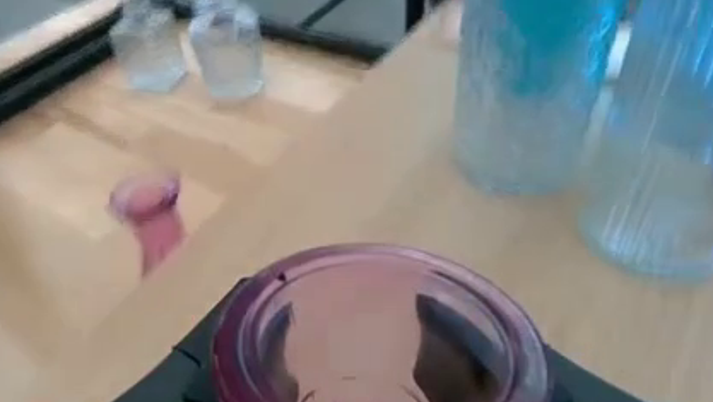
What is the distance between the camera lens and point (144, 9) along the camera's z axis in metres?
0.579

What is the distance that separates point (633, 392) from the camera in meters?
0.178

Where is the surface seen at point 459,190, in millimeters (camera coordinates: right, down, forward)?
(44, -4, 251)

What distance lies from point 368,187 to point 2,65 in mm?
620

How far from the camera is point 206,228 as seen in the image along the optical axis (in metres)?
0.243

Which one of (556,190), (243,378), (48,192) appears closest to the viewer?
(243,378)

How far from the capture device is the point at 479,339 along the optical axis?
0.076 m

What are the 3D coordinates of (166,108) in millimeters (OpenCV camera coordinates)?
(-202, -98, 576)

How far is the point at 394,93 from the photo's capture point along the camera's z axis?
311mm

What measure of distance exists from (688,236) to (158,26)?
0.540 meters

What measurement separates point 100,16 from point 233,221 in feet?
2.119

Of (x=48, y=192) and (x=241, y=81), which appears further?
(x=241, y=81)

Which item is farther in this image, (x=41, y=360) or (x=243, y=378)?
(x=41, y=360)

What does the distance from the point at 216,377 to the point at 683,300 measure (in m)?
0.188

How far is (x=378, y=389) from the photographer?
9.0 cm

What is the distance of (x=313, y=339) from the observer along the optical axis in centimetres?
8.6

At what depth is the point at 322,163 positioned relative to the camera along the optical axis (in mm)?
271

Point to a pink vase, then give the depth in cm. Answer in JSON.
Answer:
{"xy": [378, 365], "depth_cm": 9.0}
